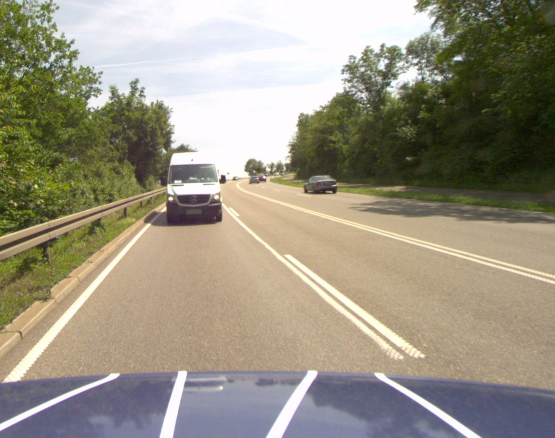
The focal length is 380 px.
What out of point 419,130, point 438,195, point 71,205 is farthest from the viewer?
point 419,130

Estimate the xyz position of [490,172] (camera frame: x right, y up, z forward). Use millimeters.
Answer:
(13604, 3347, 30060)

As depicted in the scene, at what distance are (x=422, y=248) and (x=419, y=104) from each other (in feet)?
131

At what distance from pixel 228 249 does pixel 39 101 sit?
9702 mm

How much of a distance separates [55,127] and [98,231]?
16.0 feet

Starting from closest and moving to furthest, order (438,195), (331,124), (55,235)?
(55,235) < (438,195) < (331,124)

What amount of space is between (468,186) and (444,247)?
2421 cm

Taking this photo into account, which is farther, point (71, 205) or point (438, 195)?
point (438, 195)

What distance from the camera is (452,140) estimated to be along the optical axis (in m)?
34.1

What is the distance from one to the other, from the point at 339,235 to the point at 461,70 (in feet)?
93.7

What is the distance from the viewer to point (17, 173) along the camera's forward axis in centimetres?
914

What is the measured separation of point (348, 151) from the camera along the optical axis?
2213 inches

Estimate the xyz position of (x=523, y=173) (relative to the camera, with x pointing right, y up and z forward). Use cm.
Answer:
(1480, 310, 2879)

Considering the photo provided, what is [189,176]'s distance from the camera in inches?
569

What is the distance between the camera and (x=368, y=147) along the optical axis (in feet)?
155

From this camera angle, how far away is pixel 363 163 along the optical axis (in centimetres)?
5409

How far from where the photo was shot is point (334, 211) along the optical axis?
17.8 metres

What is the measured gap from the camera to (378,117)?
4730cm

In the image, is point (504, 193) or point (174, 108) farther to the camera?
point (174, 108)

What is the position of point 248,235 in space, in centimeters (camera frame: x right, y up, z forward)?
(-93, -45, 1101)

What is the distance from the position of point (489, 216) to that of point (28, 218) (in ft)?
48.4

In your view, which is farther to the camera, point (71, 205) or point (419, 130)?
point (419, 130)

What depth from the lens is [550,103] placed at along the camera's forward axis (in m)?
26.2
